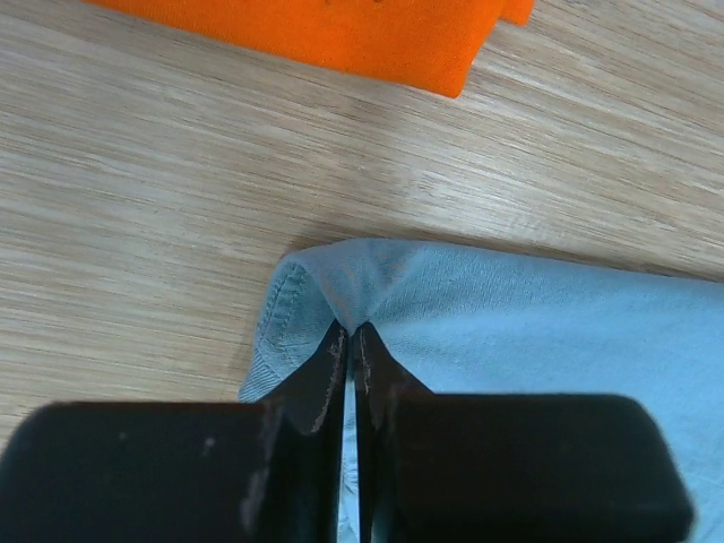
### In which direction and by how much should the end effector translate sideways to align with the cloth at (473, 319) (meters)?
Right by 0.043 meters.

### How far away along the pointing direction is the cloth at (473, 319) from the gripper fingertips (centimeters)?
Roughly 0.7 centimeters.

